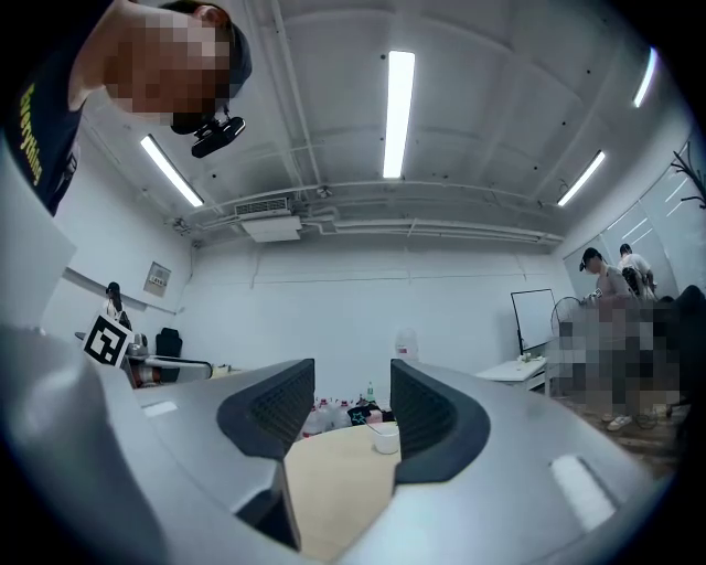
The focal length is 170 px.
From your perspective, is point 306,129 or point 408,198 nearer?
point 306,129

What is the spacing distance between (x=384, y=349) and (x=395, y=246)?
163.6cm

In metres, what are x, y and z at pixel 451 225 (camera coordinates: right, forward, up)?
(1.456, 2.196, 0.804)

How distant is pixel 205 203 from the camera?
2204mm

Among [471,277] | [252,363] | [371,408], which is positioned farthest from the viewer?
[471,277]

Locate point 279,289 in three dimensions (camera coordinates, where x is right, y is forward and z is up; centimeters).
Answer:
(-116.4, 250.9, -15.4)

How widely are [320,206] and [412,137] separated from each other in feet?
5.54

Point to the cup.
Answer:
(384, 438)

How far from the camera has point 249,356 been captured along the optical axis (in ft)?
6.96

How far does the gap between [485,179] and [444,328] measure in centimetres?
282.8

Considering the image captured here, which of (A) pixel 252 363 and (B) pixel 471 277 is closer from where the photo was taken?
(A) pixel 252 363

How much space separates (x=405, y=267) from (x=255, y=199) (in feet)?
8.52

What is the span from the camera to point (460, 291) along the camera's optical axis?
2.38 metres

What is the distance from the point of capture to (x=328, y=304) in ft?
7.87

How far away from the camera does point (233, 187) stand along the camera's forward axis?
7.248 feet

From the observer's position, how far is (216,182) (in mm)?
2041

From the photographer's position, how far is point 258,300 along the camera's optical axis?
2.45m

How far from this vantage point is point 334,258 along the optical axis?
2.68m
